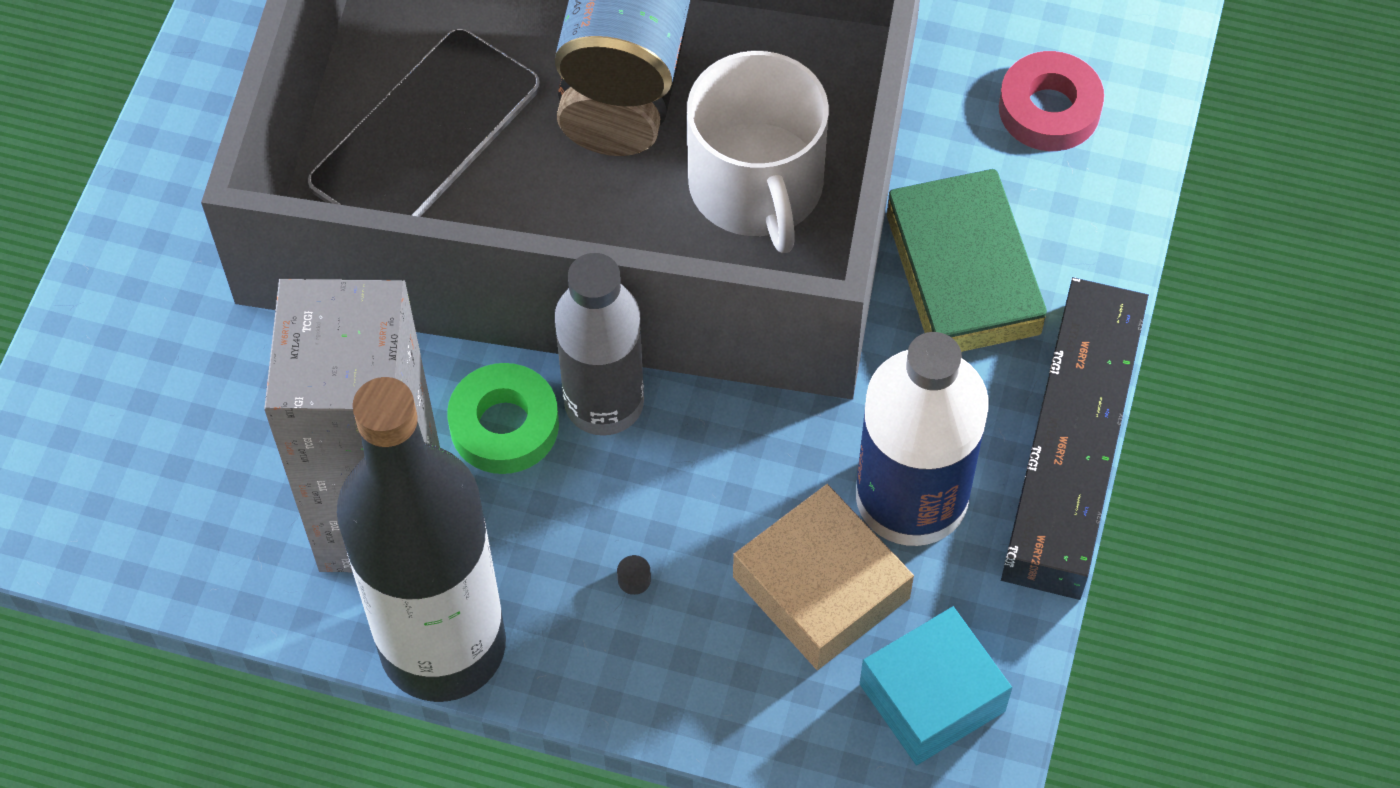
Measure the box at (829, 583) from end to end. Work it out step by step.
Physical size ≈ 8.4 cm
Edge pixels: (775, 523), (870, 628)
Size in pixels = √((870 − 775)² + (628 − 523)²) = 142 px
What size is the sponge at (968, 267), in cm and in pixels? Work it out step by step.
Physical size ≈ 11.7 cm
Edge pixels: (939, 179), (993, 344)
Size in pixels = √((993 − 939)² + (344 − 179)²) = 174 px
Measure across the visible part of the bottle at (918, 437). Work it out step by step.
Physical size ≈ 6.7 cm
Edge pixels: (863, 427), (979, 449)
Size in pixels = √((979 − 863)² + (449 − 427)²) = 118 px
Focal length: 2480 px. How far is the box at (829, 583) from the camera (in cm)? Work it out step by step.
Depth = focal length × physical size ÷ size in pixels = 2480 × 8.4 ÷ 142 = 146.7 cm
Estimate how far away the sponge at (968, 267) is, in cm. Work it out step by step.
Depth = focal length × physical size ÷ size in pixels = 2480 × 11.7 ÷ 174 = 166.8 cm
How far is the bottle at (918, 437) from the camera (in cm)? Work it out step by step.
Depth = focal length × physical size ÷ size in pixels = 2480 × 6.7 ÷ 118 = 140.8 cm
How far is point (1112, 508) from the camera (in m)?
2.545
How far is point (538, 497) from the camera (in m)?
1.523
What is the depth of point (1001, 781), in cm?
143.5
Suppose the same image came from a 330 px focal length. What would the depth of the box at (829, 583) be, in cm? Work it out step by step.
Depth = focal length × physical size ÷ size in pixels = 330 × 8.4 ÷ 142 = 19.5 cm
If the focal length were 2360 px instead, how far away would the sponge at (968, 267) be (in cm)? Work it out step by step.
Depth = focal length × physical size ÷ size in pixels = 2360 × 11.7 ÷ 174 = 158.7 cm
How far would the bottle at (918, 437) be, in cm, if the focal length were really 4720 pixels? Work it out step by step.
Depth = focal length × physical size ÷ size in pixels = 4720 × 6.7 ÷ 118 = 268.0 cm
